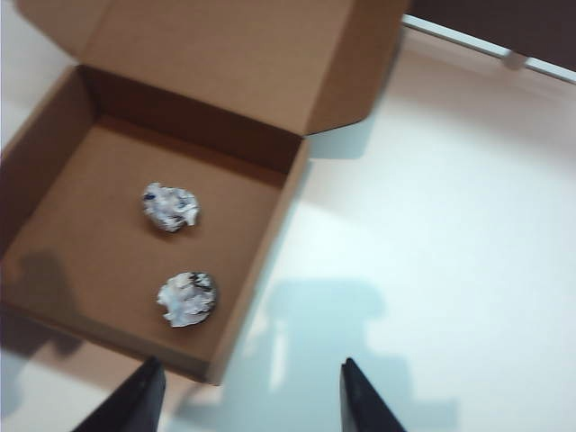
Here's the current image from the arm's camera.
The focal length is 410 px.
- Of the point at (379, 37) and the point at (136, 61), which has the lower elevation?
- The point at (136, 61).
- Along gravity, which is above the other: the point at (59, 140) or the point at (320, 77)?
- The point at (320, 77).
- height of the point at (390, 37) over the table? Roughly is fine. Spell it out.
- Four inches.
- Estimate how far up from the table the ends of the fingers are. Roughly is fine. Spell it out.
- Nine inches.
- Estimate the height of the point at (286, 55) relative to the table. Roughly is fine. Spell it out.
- Three inches.
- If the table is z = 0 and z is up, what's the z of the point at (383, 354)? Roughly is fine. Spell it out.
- Zero inches.
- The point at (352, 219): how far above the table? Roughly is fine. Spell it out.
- Zero inches.
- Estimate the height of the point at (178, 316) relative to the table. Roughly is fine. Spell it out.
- One inch.
